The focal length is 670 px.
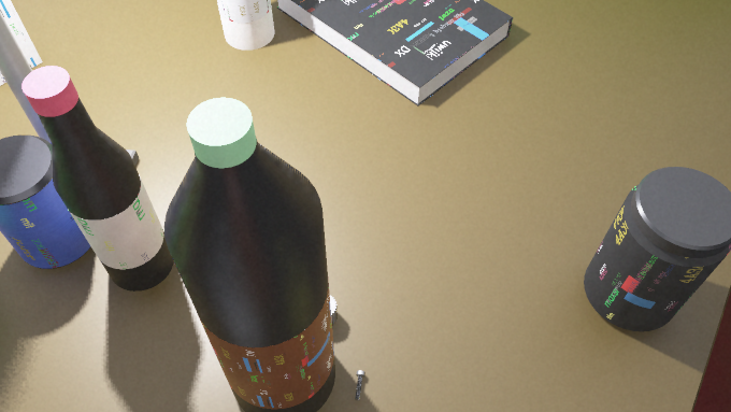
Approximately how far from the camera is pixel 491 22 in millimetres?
780

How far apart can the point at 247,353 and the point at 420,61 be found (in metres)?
0.430

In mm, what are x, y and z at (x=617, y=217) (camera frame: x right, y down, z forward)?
(200, 9, 533)

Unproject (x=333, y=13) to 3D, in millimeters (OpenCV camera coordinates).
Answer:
(-37, -225, 787)

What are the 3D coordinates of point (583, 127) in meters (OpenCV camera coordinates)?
(0.234, -0.084, 0.724)

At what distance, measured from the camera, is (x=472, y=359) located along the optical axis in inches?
22.44

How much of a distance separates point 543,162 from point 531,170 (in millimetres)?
17

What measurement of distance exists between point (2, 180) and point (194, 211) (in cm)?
29.4

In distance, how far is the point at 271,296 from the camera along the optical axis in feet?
1.188

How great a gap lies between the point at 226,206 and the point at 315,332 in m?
0.142

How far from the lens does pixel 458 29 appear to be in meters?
0.772

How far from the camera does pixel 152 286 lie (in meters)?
0.607

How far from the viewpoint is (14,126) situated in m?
0.721

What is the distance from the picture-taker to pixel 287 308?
381mm

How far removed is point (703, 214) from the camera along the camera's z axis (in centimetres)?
49.2

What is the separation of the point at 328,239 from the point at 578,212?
247mm

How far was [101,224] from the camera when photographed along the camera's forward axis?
0.517 m

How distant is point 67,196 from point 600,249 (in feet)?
1.409
